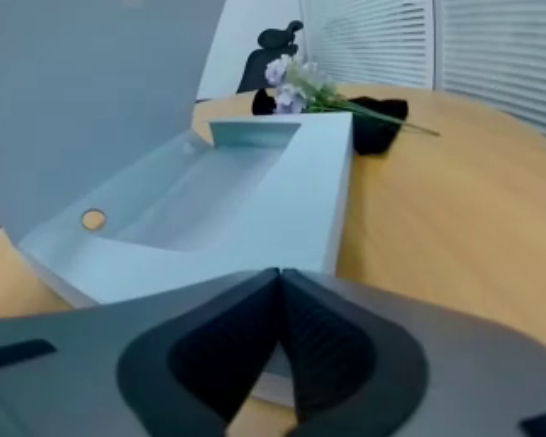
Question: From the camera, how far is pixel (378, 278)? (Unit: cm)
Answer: 18.4 cm

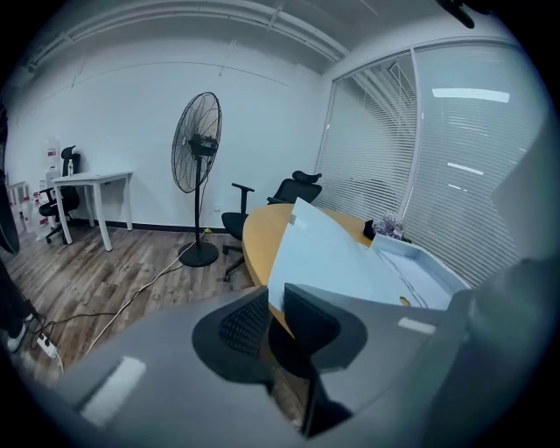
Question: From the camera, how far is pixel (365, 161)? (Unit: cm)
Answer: 96.4 cm

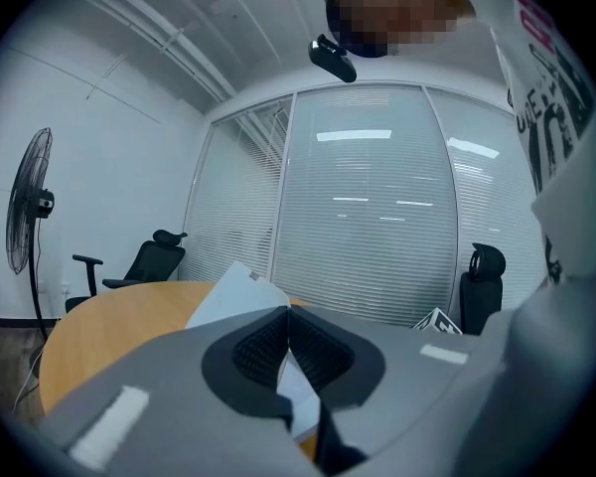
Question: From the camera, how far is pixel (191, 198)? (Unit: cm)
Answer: 132.3 cm

